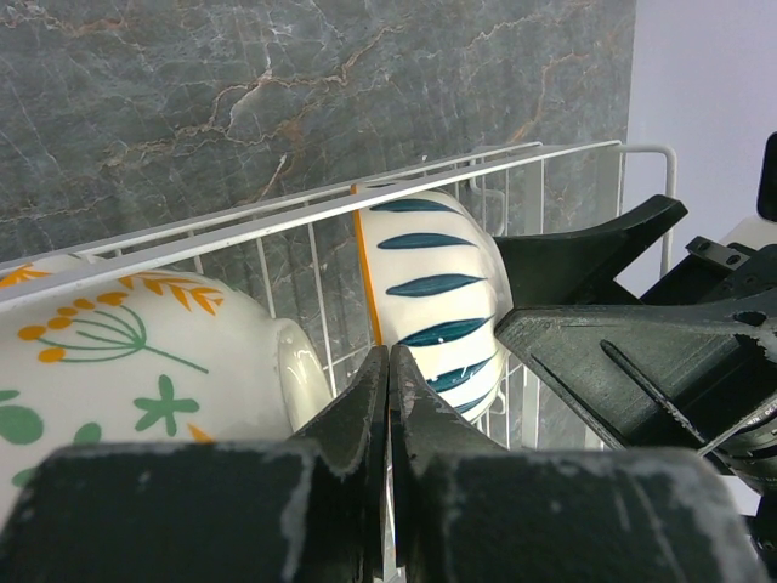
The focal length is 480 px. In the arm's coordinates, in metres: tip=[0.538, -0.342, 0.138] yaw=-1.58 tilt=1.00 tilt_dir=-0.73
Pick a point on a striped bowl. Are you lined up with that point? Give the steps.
Striped bowl: pixel (432, 270)
Going straight down, the gripper lands at: (386, 351)
Offset right in the picture ≈ 0.020 m
Offset up in the picture ≈ 0.023 m
Picture right, in the arm's axes = (cos(yaw), sin(yaw)) = (cos(-1.58), sin(-1.58)) = (-0.009, -1.000)
Picture up, in the arm's axes = (-sin(yaw), cos(yaw)) = (1.000, -0.009)
Move = offset right · picture right + offset up · picture up = 0.020 · (-0.009, -1.000) + 0.023 · (1.000, -0.009) = (0.023, -0.020) m
Goal = tip + move = (0.538, -0.342) + (0.023, -0.020) = (0.561, -0.362) m
Distance to move = √(0.023² + (-0.020)²) = 0.030 m
Lined up (within 0.02 m)? 0.030 ≥ 0.02, so no
